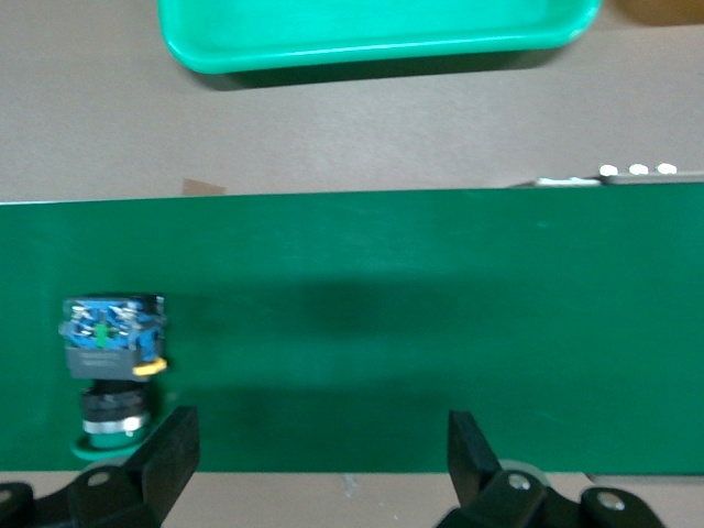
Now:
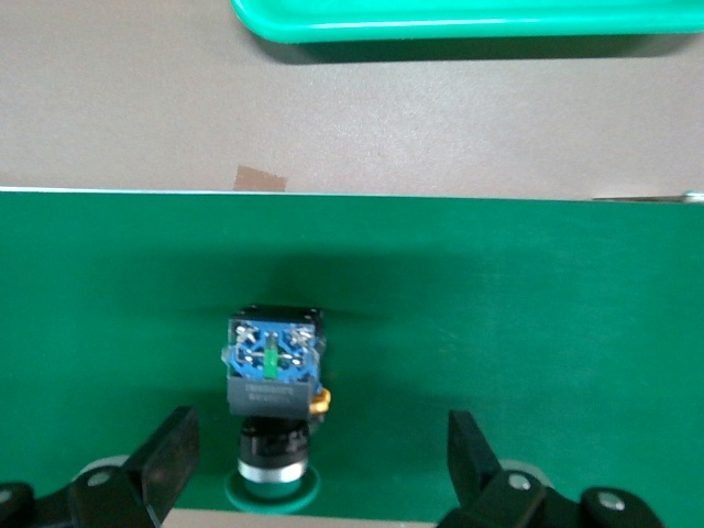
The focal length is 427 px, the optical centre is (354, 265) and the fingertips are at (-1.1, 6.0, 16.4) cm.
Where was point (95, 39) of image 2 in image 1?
[57, 78]
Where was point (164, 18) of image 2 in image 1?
[115, 57]
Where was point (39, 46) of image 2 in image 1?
[10, 86]
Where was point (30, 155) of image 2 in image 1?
[5, 179]
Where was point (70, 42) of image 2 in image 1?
[36, 81]
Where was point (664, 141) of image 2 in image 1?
[544, 138]
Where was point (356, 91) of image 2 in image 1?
[280, 110]
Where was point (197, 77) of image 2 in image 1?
[145, 106]
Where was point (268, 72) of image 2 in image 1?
[206, 98]
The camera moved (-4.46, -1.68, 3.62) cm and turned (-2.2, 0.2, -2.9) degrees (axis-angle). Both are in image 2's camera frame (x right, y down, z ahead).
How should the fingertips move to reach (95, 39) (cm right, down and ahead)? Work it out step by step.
Match in image 1: (57, 78)
Lens distortion: small
Corrected for the turn = (57, 78) rotated by (2.2, -0.2, 2.9) degrees = (60, 42)
Parallax in x = 60 - 95 = -35 px
Pixels from centre = 60 - 354 = -294 px
Depth = (focal length * move right - pixels from centre * move ahead) / parallax = (427 * (-4.46) - (-294) * 3.62) / (-35) = (-1904.42 - (-1064.28)) / (-35) = -840.14 / (-35) = 24.0 cm
Right of the camera ≈ -14.8 cm
Down from the camera ≈ -12.9 cm
From the fingertips = (right, down, depth) - fingertips = (-14.8, -12.9, 24.0) - (-1.1, 6.0, 16.4) = (-13.7, -18.9, 7.6) cm
If I closed now, would that point be between the fingertips? no
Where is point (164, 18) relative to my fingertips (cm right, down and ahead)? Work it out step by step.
Match in image 1: (115, 57)
Lens distortion: small
Corrected for the turn = (115, 57) rotated by (2.2, -0.2, 2.9) degrees = (120, 24)
Parallax in x = 120 - 164 = -44 px
Pixels from centre = 120 - 354 = -234 px
Depth = (focal length * move right - pixels from centre * move ahead) / parallax = (427 * (-4.46) - (-234) * 3.62) / (-44) = (-1904.42 - (-847.08)) / (-44) = -1057.34 / (-44) = 24.0 cm
Right of the camera ≈ -10.8 cm
Down from the camera ≈ -14.2 cm
From the fingertips = (right, down, depth) - fingertips = (-10.8, -14.2, 24.0) - (-1.1, 6.0, 16.4) = (-9.7, -20.2, 7.6) cm
If I closed now, would that point be between the fingertips? no
